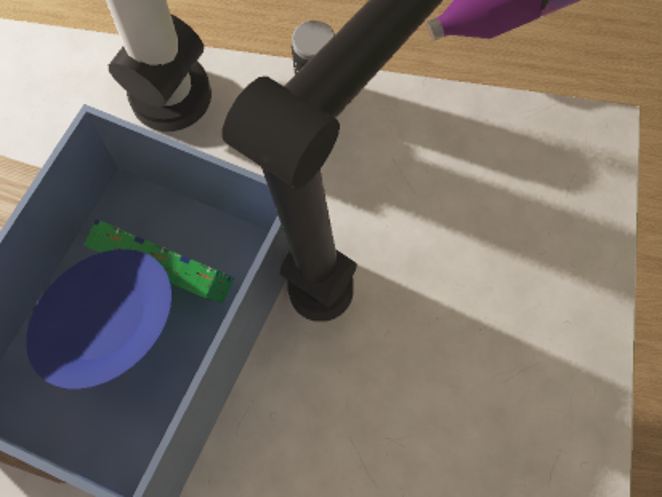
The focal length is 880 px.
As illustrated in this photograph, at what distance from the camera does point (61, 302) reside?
43.81 inches

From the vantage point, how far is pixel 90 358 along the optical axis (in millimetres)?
1060

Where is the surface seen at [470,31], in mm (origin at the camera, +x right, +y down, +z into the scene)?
(199, -310, 1228)

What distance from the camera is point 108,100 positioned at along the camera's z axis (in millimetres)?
1315

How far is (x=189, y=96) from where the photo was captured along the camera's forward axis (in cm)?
127.3

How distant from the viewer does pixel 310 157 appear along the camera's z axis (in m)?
0.712

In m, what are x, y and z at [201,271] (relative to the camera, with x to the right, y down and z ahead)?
(-0.161, 0.028, 1.113)

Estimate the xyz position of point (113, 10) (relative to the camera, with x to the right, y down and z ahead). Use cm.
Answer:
(-26.5, -29.0, 106.2)

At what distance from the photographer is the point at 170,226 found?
1.238 m

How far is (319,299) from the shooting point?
1.098m

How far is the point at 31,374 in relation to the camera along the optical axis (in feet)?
3.847

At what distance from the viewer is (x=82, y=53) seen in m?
1.345
